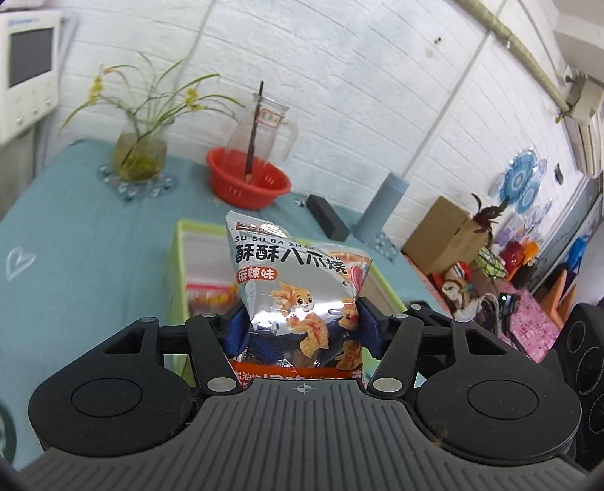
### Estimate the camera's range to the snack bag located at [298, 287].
about 0.133 metres

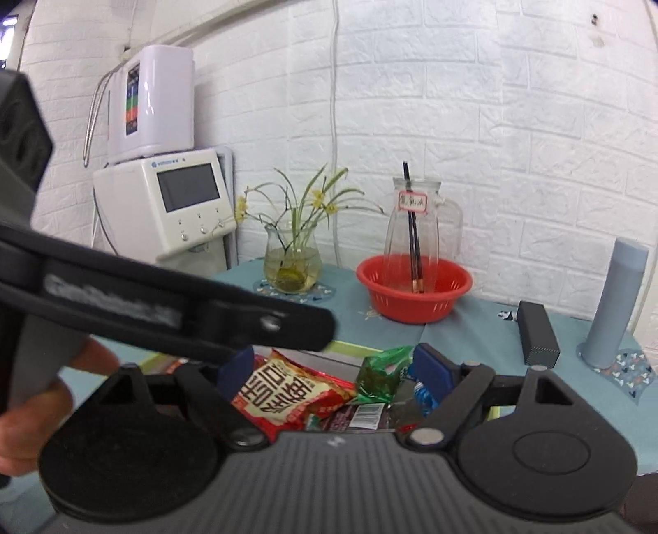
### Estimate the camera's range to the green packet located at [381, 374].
about 0.213 metres

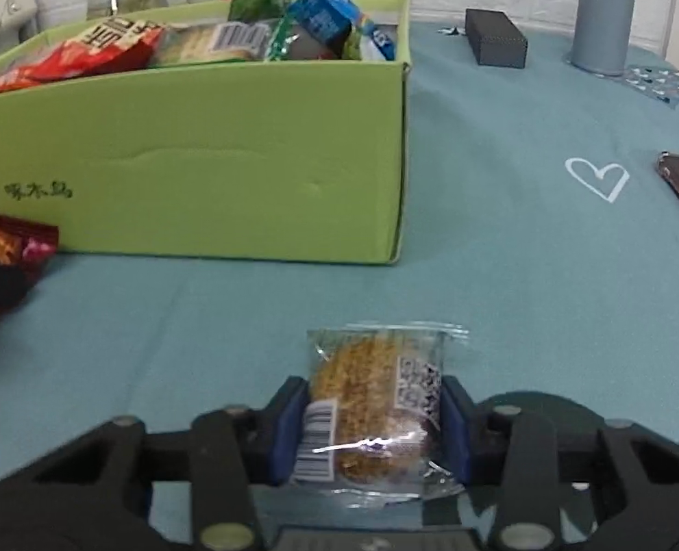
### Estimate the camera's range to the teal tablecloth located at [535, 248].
about 0.231 metres

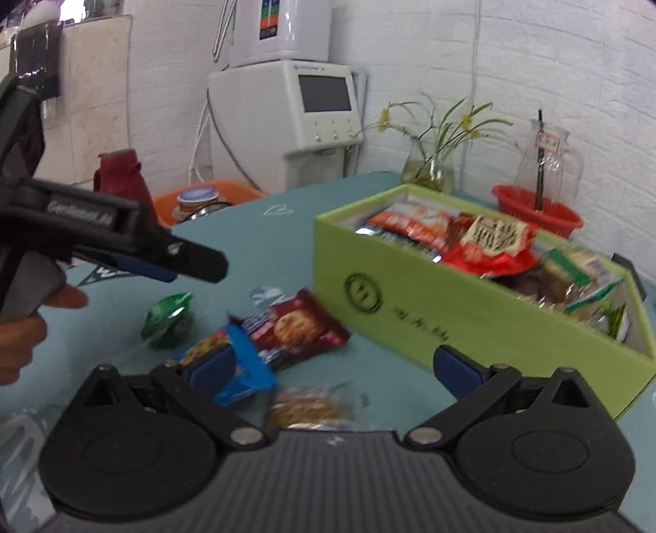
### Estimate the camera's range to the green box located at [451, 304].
about 0.190 metres

